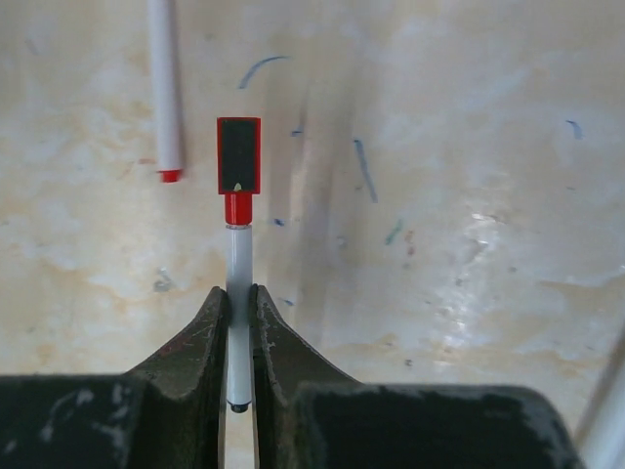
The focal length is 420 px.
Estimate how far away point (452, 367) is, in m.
0.164
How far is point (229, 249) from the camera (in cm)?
13.7
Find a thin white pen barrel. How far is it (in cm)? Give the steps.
Location: (239, 254)
Edge pixels: (238, 227), (238, 405)
Span in pixels = 405 - 227 = 178 px
Real span: about 5.5 cm
Depth = focal length * real span / span in pixels = 420 * 5.5 / 178 = 13.0 cm
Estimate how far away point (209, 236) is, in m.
0.180
